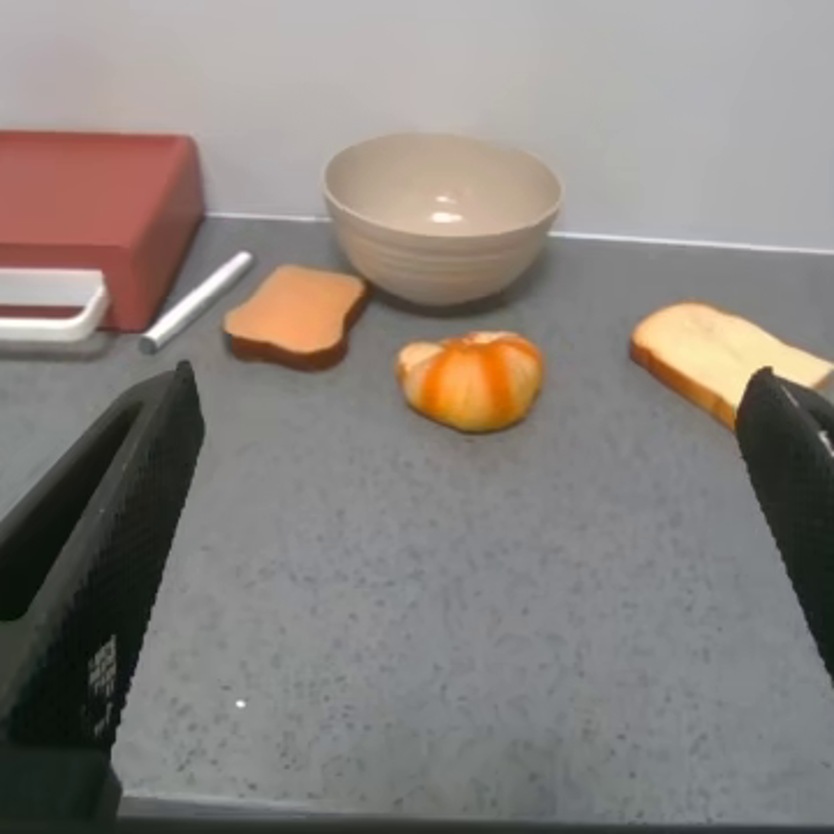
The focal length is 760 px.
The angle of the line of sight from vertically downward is 49 deg.
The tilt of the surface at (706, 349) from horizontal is 0 deg.
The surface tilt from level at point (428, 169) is 61 deg.
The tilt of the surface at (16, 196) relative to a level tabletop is 0 deg.
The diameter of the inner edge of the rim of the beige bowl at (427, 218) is 19 cm.
